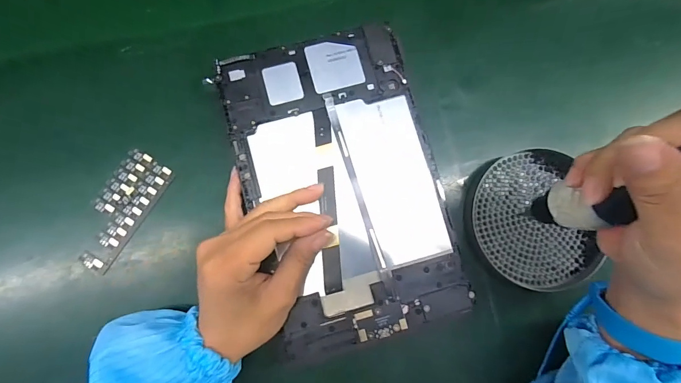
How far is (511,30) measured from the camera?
32.0cm

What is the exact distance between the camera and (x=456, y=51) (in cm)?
32.5

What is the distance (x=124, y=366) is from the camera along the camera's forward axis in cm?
21.9

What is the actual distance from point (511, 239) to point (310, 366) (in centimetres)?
20.9

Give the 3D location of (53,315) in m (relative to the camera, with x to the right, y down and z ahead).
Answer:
(-0.228, 0.099, 0.277)

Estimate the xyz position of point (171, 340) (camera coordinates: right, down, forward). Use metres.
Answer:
(-0.114, 0.100, 0.235)

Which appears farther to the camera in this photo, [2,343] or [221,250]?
[2,343]

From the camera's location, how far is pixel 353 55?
0.287 meters

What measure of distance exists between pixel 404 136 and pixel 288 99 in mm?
98

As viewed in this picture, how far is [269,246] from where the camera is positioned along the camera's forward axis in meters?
0.220

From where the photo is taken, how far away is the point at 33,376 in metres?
0.275

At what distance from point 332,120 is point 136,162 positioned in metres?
0.169

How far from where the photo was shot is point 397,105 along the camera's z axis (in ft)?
0.926

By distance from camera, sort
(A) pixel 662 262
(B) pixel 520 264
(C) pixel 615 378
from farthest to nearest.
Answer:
1. (B) pixel 520 264
2. (C) pixel 615 378
3. (A) pixel 662 262

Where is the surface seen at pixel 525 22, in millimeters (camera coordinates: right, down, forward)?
(170, -155, 319)

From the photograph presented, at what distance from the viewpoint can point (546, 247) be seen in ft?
0.953

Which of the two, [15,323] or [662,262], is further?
[15,323]

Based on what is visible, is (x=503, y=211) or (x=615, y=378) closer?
(x=615, y=378)

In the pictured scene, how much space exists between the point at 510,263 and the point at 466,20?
0.742 ft

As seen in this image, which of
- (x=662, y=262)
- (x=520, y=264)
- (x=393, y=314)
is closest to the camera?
(x=662, y=262)

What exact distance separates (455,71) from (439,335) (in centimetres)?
23.8

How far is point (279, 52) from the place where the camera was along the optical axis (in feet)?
0.931

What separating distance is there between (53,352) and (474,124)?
1.296 ft
